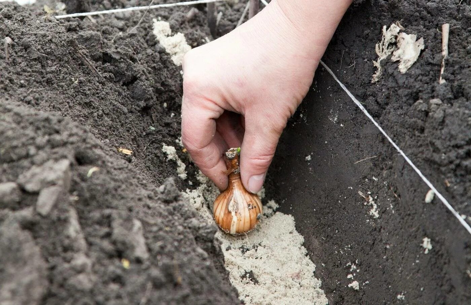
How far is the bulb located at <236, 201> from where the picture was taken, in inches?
18.3

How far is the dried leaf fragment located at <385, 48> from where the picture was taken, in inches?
16.9

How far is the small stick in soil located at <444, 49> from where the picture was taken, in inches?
16.1

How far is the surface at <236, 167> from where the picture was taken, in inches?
18.5

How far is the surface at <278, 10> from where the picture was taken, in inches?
17.1

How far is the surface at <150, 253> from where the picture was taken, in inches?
13.5

